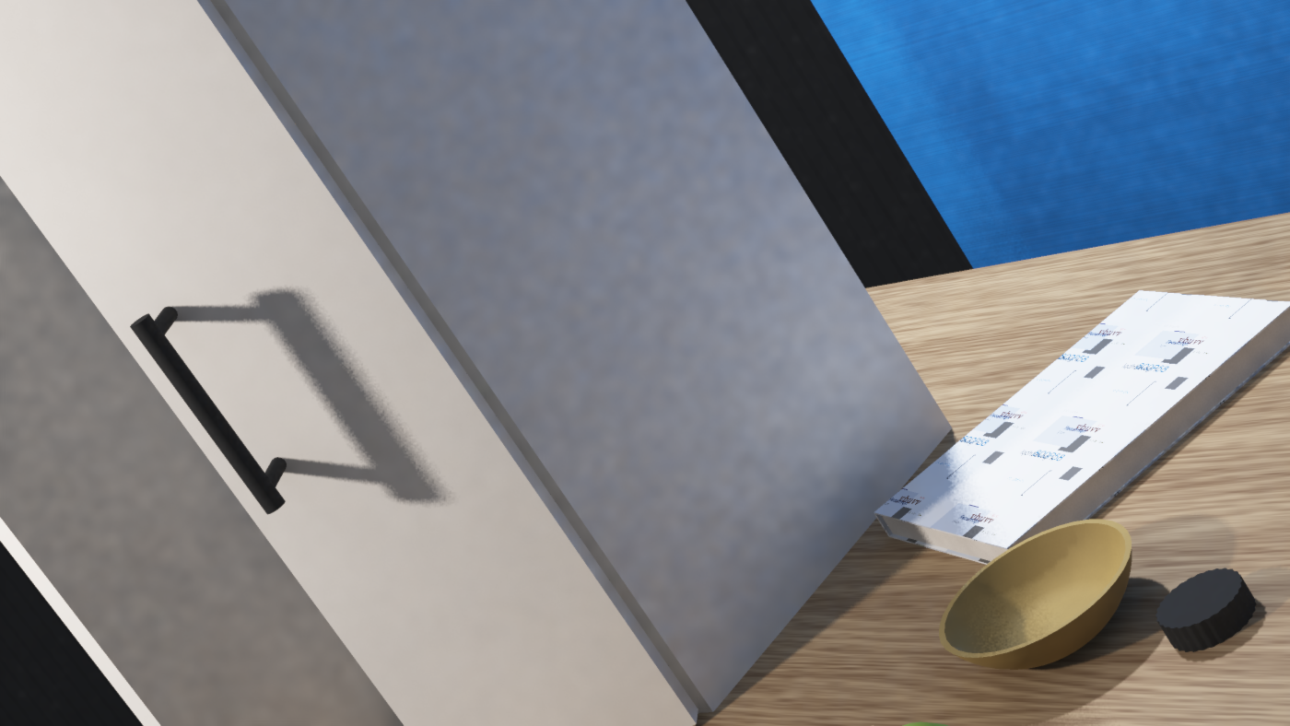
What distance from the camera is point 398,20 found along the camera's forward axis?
46.68 inches

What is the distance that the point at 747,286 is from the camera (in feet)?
4.275

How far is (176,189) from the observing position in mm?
1154

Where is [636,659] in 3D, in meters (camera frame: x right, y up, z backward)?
(-0.004, -0.148, -1.227)

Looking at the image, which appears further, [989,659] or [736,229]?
[736,229]

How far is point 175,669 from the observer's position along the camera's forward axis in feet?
4.423

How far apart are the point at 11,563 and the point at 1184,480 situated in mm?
3764

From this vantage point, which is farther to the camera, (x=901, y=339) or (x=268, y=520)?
(x=901, y=339)

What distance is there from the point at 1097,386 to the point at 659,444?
0.231 meters

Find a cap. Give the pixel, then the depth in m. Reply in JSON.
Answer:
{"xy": [1206, 610], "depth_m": 1.030}

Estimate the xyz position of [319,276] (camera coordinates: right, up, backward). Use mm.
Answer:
(-154, 41, -1164)

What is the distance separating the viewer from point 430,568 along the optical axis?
1.219 metres

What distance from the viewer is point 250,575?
4.588 feet

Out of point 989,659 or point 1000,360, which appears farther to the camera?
point 1000,360

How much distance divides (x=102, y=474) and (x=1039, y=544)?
0.520 meters

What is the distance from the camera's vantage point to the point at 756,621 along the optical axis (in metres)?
1.273

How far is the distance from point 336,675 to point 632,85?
398 millimetres

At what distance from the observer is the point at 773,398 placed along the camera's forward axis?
51.30 inches
